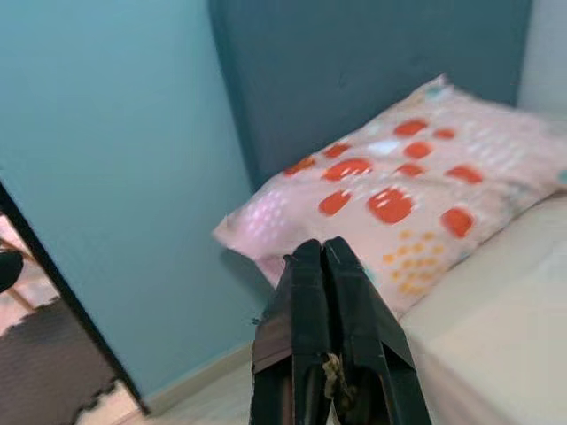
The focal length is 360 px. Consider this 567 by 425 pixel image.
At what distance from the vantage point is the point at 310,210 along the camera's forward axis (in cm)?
60.1

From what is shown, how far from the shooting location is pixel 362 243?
52.6cm

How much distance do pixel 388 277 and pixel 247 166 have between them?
36.8 centimetres

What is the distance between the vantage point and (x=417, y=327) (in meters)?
0.50

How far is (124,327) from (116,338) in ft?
0.11

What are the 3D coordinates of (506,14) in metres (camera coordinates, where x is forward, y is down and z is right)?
(0.868, -0.470, 0.543)

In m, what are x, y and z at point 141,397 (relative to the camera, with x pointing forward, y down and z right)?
(0.887, 0.466, -0.348)

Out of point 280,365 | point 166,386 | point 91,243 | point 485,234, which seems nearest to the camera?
point 280,365

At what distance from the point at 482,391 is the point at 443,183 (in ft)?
0.99

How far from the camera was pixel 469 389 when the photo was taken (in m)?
0.45

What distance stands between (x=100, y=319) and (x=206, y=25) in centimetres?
62.6

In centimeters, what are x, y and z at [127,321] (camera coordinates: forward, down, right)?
(78.9, 24.9, -34.0)

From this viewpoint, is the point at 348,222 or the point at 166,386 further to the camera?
the point at 166,386

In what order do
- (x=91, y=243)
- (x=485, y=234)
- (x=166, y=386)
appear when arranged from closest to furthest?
(x=485, y=234), (x=91, y=243), (x=166, y=386)

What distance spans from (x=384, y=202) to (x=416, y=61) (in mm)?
414

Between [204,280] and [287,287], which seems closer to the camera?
[287,287]

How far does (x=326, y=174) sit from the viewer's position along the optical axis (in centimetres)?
64.8

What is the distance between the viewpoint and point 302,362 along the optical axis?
2.46 inches

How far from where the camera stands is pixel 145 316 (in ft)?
2.63

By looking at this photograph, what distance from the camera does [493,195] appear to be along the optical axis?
572mm

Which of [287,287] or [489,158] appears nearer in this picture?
[287,287]

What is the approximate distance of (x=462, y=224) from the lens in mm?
540

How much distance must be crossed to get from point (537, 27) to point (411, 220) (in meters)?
0.78
